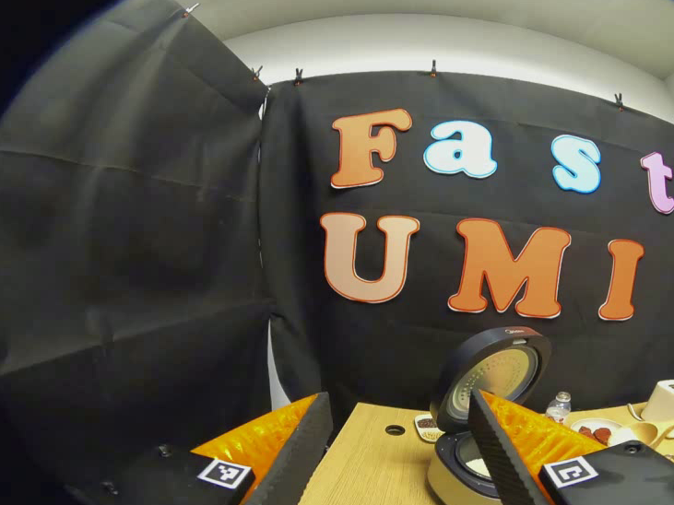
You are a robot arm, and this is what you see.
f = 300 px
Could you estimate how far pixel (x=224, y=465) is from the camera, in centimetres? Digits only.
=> 6.8
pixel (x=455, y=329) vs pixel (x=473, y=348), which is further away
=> pixel (x=455, y=329)
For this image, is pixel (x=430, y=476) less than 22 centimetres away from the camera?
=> no
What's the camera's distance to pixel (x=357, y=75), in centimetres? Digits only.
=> 96.5
